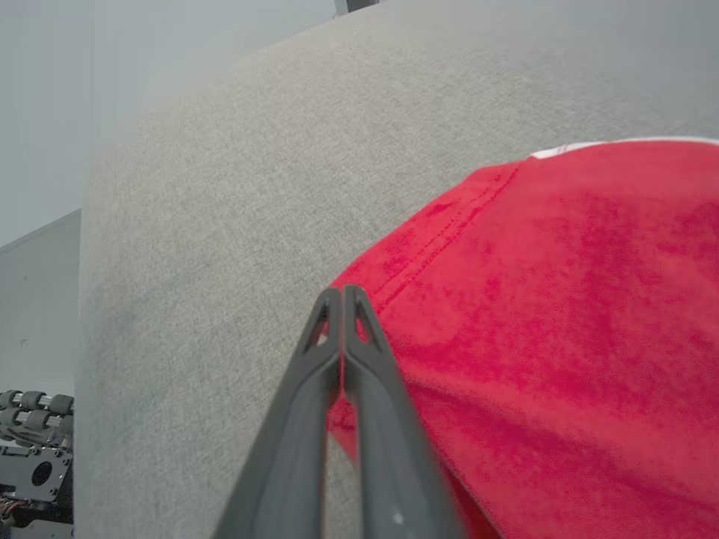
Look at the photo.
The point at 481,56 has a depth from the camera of 0.301 m.
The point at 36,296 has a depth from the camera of 0.822 m.
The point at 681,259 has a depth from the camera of 0.108 m.
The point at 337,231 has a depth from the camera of 0.204 m.
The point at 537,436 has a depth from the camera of 0.103 m.
